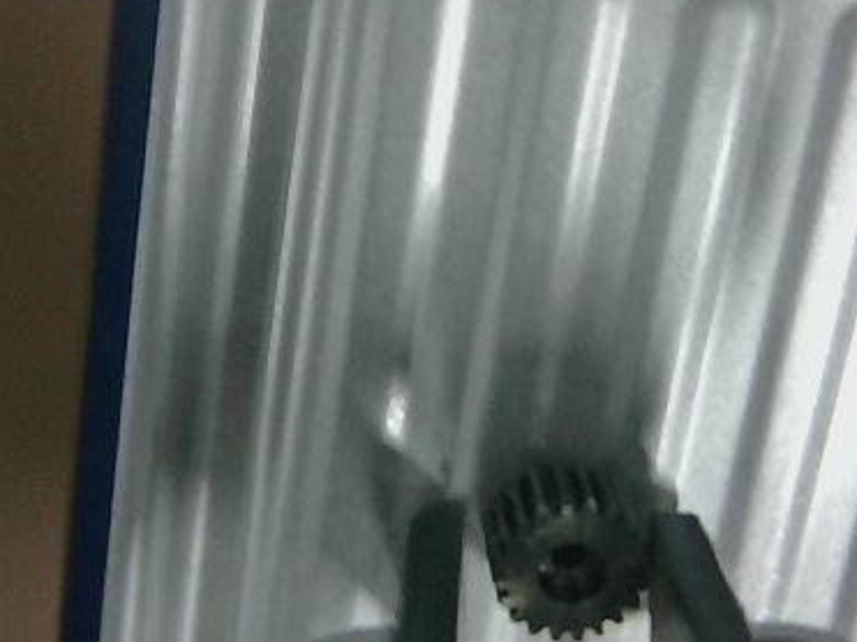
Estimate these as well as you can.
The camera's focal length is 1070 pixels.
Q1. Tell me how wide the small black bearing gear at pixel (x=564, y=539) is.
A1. 0.021 metres

